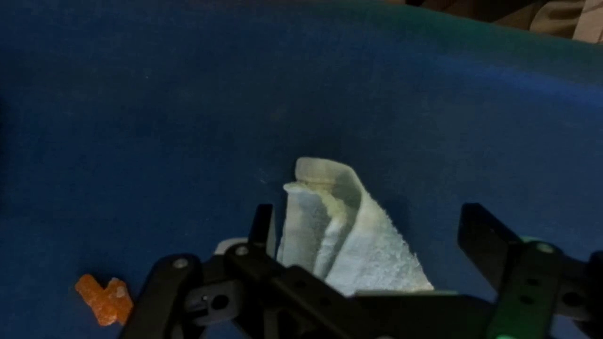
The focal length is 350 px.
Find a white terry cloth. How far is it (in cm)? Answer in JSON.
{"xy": [342, 240], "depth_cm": 16.8}
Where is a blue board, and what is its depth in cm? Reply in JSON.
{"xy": [170, 97], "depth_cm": 18.5}
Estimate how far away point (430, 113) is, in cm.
18.6
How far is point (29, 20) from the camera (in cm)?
17.9
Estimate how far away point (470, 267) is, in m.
0.199
